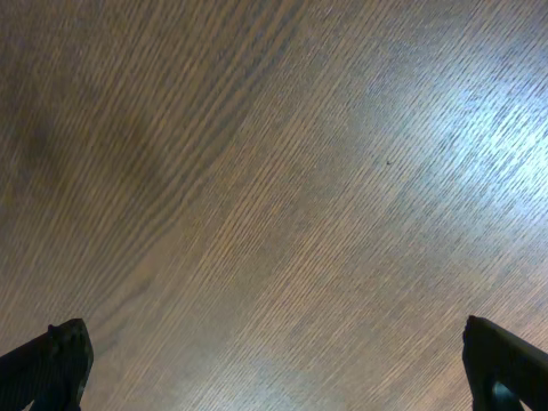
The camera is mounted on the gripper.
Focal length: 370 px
1. Say how far pixel <137, 195> is from pixel <377, 107>. In meters, please. Round it.
0.14 metres
2. If I drew a straight line from pixel <412, 210> to pixel <18, 282>, how long would it be in meters? Round it.
0.24 metres
3. Is it more than 0.4 metres from the camera to pixel <377, 107>?
no
4. Estimate the real-world distance between pixel <249, 305> and pixel <174, 96>. In meters, please. Round it.
0.14 metres
5. What's the z-distance of pixel <174, 96> from the camera in meters? Round it.
0.19 metres
6. How far off is pixel <249, 305> from whoever took this picture in meters? Round it.
0.24 metres
7. Guess how far pixel <18, 282> is from the lens. In meters, please. Round it.
0.22 metres
